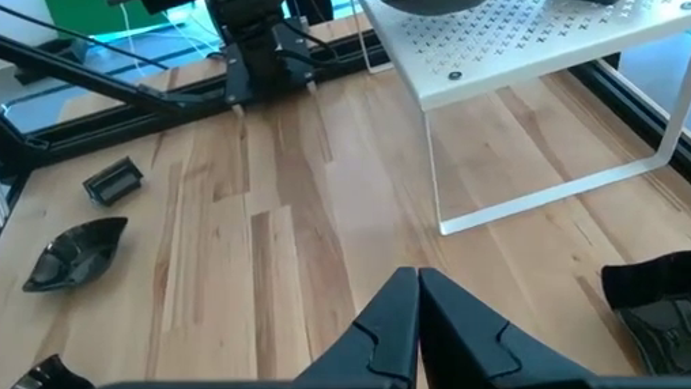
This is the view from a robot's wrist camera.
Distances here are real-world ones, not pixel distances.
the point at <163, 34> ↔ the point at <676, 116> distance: 330 centimeters
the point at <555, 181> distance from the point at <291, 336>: 28 centimeters
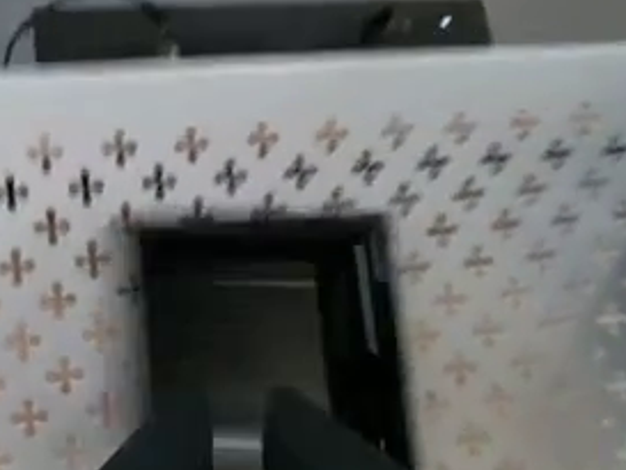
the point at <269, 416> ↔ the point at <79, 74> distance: 10 centimeters
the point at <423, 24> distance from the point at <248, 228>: 67 centimeters
